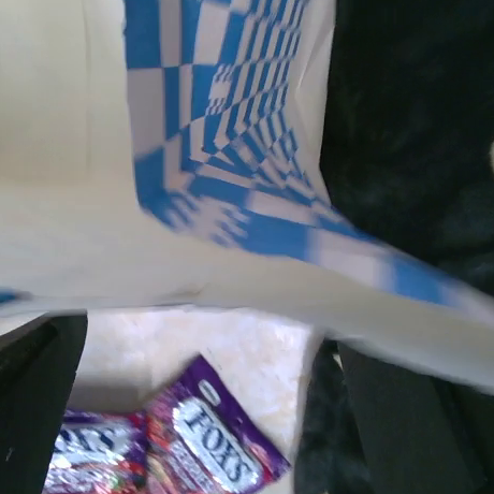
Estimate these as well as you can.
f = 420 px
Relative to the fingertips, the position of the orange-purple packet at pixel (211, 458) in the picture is lower.
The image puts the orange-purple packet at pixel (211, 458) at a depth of 36.6 centimeters.
